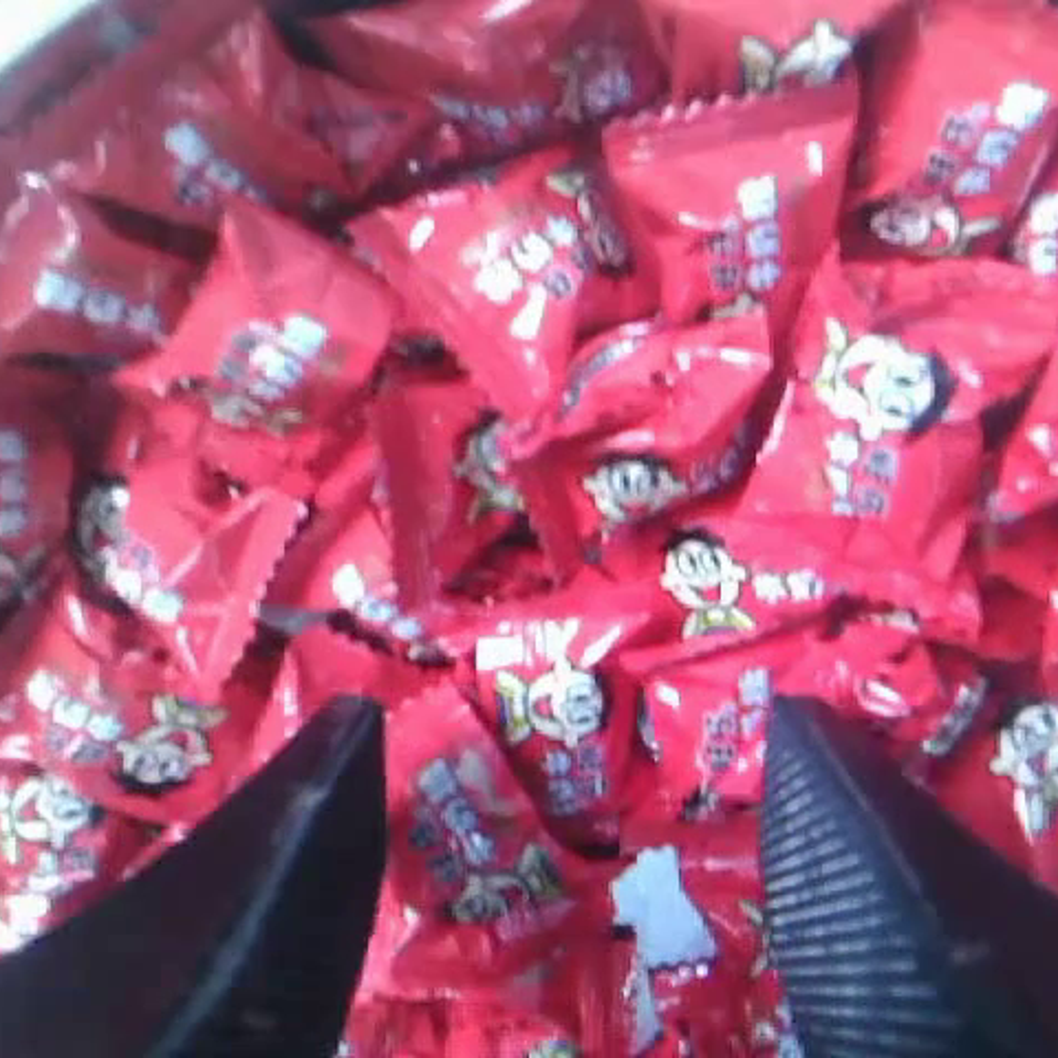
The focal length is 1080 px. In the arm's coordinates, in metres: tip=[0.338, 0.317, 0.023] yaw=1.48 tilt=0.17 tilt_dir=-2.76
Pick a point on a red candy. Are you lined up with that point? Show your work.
Red candy: at (556, 710)
Going straight down, the gripper lands at: (582, 714)
Offset right in the image: about -0.003 m
Offset up in the image: about 0.001 m
Image right, in the arm's axes = (cos(yaw), sin(yaw)) = (cos(1.48), sin(1.48)) = (0.091, 0.996)
Image up, in the arm's axes = (-sin(yaw), cos(yaw)) = (-0.996, 0.091)
Move = offset right * image right + offset up * image up = -0.003 * (0.091, 0.996) + 0.001 * (-0.996, 0.091) = (-0.001, -0.003) m
Goal = tip + move = (0.338, 0.317) + (-0.001, -0.003) = (0.337, 0.314) m
Distance to move = sqrt((-0.001)^2 + (-0.003)^2) = 0.003 m
Lined up (within 0.02 m)? 0.003 < 0.02, so yes
